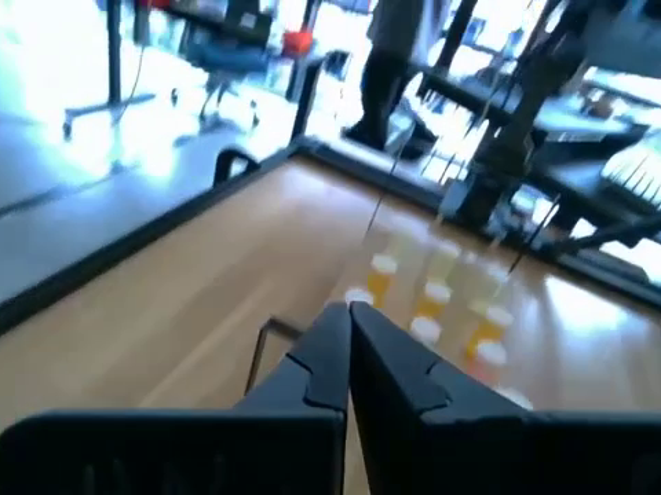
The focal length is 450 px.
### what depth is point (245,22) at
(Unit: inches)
~76.8 in

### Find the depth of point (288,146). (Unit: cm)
~88.3 cm

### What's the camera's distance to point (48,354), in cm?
~40.5 cm

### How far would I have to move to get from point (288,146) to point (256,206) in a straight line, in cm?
~22.1 cm

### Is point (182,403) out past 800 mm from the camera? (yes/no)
no

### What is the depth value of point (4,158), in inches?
~84.8 in

